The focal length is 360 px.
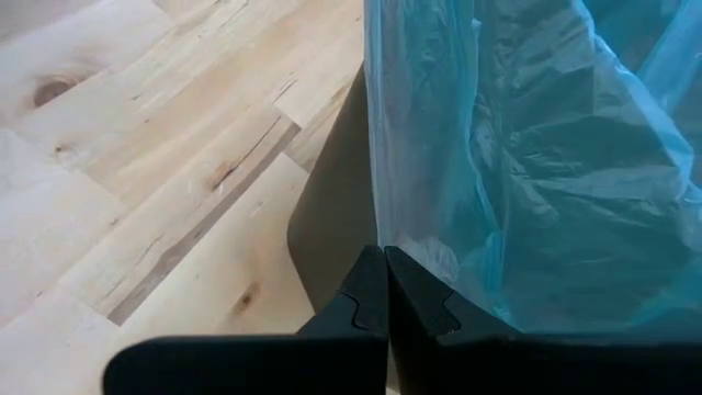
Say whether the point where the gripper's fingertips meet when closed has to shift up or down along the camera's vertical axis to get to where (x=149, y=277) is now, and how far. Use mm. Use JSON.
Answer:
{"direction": "down", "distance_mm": 29}

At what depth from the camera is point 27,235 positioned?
0.201 metres

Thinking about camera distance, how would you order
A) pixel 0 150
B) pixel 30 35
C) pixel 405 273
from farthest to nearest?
pixel 30 35 → pixel 0 150 → pixel 405 273

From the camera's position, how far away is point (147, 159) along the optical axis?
0.803 ft

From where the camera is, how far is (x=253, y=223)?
26.5cm

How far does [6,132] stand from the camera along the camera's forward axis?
0.213 m

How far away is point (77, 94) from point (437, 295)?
0.279 metres

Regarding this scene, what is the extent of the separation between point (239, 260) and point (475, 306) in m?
0.212

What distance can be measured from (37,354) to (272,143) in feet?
0.645

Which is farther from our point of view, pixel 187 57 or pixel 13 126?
pixel 187 57

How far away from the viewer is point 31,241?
0.660 ft

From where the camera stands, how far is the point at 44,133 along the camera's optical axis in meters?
0.222

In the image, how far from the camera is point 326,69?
35.0cm

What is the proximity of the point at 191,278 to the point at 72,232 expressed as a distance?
0.240 ft

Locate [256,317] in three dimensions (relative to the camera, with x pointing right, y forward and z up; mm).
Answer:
(-67, 243, -80)

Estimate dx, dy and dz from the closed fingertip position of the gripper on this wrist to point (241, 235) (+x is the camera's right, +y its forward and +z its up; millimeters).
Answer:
(-91, 148, -6)

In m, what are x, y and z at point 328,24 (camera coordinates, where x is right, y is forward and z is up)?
(-0.027, 0.372, 0.185)

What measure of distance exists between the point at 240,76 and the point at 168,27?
6.6 cm

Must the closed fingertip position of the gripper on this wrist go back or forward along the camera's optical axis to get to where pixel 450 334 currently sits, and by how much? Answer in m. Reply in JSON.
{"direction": "back", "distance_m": 0.052}

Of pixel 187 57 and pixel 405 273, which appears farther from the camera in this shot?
pixel 187 57

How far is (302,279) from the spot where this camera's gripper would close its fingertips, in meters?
0.166

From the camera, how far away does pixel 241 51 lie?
0.311 m

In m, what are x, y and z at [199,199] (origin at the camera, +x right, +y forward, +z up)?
(-0.110, 0.252, 0.001)

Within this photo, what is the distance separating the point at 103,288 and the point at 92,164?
0.266ft

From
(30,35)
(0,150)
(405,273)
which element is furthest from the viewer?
(30,35)

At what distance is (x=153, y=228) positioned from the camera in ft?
0.762

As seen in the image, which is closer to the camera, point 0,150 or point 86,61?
point 0,150
